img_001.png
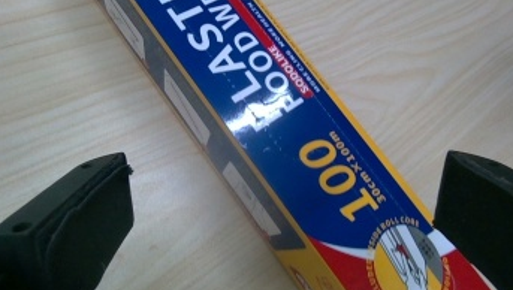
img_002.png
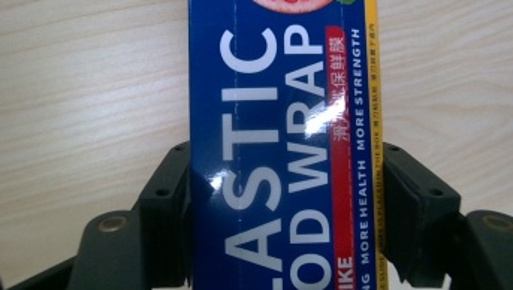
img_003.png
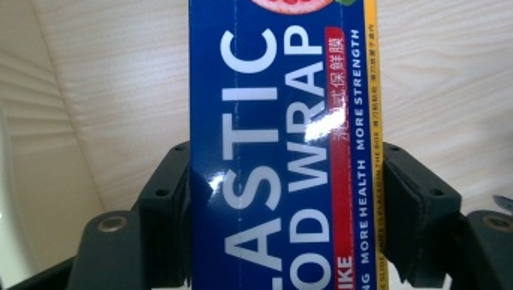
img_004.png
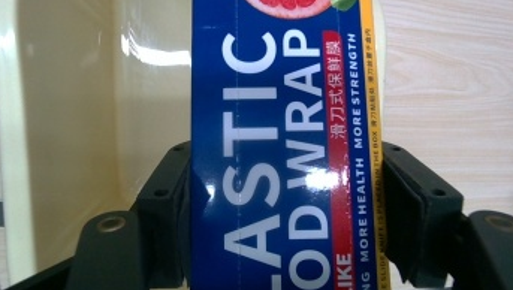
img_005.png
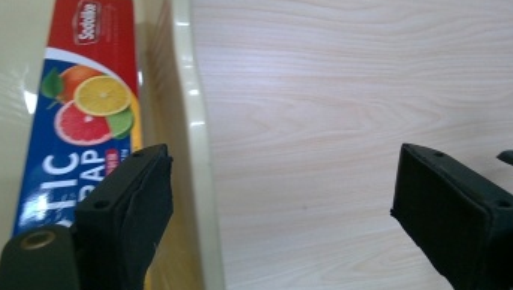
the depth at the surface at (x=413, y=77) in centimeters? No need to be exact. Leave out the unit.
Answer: 40
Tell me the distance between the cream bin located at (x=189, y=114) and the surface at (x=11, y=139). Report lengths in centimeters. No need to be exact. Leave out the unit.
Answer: 19
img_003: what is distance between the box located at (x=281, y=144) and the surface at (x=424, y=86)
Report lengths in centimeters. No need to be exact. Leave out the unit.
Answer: 29
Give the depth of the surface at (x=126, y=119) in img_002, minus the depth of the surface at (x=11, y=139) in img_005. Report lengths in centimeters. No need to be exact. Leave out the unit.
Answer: -8
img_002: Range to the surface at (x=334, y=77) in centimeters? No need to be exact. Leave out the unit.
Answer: 9
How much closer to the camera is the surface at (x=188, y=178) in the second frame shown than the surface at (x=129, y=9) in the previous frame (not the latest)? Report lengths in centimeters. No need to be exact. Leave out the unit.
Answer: 18
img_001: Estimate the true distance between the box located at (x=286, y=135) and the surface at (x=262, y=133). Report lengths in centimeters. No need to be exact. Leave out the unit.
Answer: 1
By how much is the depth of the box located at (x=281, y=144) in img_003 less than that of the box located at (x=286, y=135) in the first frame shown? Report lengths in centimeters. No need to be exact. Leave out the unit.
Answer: 4
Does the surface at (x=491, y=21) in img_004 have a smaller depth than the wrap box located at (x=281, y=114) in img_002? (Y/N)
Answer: N.
